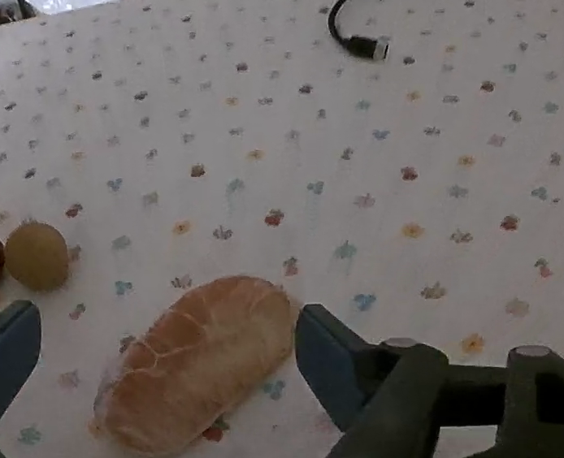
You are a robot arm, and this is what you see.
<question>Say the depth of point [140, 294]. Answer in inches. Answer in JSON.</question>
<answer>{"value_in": 8.7}</answer>
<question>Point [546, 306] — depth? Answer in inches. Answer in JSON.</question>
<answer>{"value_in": 7.5}</answer>
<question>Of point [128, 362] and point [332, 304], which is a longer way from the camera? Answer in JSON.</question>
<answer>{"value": "point [332, 304]"}</answer>
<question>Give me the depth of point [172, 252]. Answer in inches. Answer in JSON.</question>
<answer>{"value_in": 9.2}</answer>
